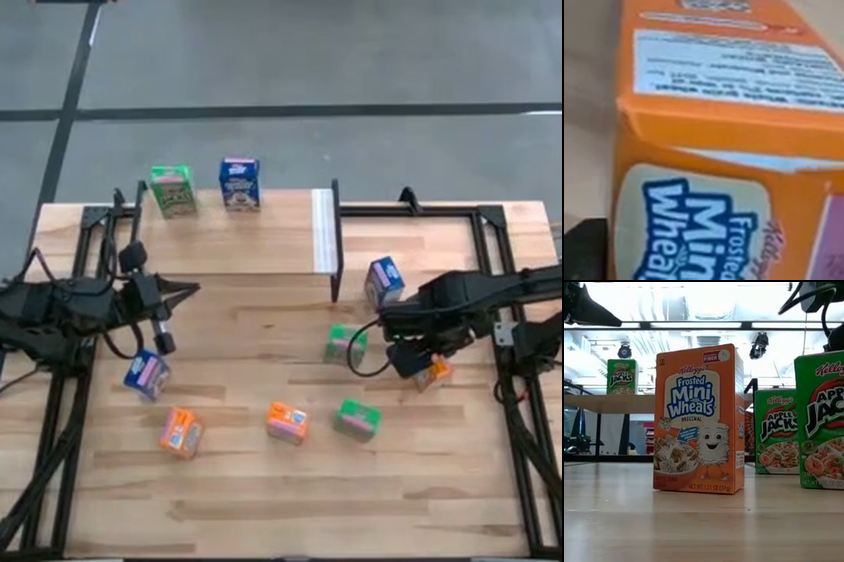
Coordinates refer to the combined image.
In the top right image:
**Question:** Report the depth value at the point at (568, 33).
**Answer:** Looks like 203mm.

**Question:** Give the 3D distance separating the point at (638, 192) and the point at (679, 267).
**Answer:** About 13mm apart.

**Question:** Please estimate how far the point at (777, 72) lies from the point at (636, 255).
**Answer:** ~39mm

